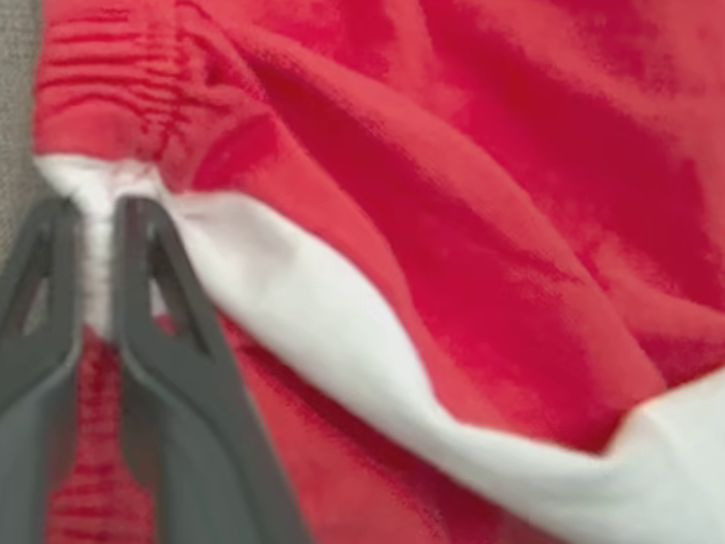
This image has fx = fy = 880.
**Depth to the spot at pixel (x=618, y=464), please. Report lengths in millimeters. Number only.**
134

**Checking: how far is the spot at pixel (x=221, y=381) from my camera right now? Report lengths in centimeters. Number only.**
7.9

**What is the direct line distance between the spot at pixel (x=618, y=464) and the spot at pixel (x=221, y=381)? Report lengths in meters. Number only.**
0.072

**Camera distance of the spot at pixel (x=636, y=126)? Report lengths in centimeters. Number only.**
16.9

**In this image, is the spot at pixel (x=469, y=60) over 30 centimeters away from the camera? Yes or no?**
no

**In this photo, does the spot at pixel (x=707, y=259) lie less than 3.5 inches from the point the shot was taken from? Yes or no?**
no

